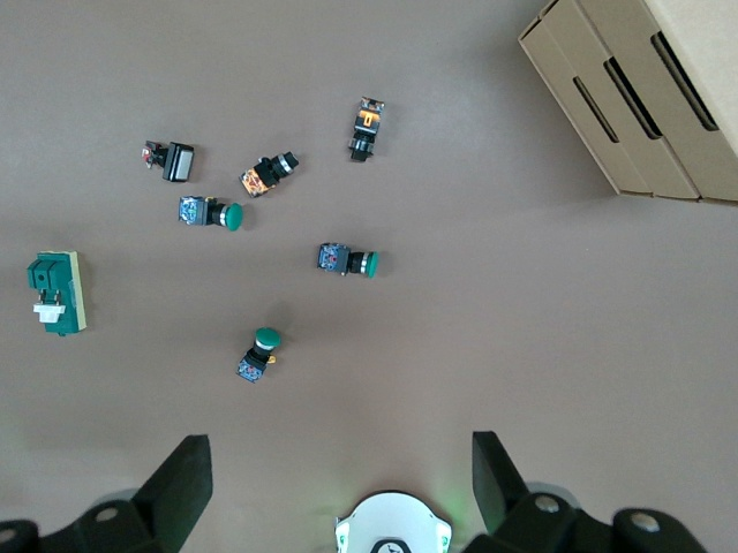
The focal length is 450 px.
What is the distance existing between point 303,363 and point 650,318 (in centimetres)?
50.7

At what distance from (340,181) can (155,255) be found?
294 millimetres

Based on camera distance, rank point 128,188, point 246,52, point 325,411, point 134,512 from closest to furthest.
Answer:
point 134,512 → point 246,52 → point 128,188 → point 325,411

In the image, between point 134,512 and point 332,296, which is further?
point 332,296

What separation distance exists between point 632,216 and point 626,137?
163 millimetres

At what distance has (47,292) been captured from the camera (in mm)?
628

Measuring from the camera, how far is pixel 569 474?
694mm

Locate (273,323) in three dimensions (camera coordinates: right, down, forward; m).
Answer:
(-0.145, 0.067, 0.663)

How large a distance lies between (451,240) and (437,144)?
130 mm

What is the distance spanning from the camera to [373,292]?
0.643m

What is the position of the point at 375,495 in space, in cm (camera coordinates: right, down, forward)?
(0.6, 35.2, 71.9)

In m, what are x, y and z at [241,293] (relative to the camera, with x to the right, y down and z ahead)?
(-0.191, 0.022, 0.655)

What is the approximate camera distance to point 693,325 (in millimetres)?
628

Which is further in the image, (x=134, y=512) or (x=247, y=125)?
(x=247, y=125)

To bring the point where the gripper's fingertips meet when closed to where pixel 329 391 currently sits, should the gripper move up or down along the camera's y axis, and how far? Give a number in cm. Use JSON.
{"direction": "down", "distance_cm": 11.3}

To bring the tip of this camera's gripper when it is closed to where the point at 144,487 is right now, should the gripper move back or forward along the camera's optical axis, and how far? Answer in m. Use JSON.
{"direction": "back", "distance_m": 0.047}

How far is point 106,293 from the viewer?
0.666 m

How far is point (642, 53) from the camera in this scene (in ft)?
1.173

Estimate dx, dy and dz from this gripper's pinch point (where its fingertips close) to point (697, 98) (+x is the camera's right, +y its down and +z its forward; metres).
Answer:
(0.258, -0.197, 0.173)

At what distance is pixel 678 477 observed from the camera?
0.685 metres

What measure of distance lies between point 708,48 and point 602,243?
1.047ft

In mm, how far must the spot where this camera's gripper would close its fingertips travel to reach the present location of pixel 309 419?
565

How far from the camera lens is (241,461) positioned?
0.724 meters

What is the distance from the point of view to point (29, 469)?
0.751 m

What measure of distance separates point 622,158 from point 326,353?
0.464m

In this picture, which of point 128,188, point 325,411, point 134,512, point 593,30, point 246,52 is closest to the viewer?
point 134,512

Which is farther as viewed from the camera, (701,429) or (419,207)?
(701,429)
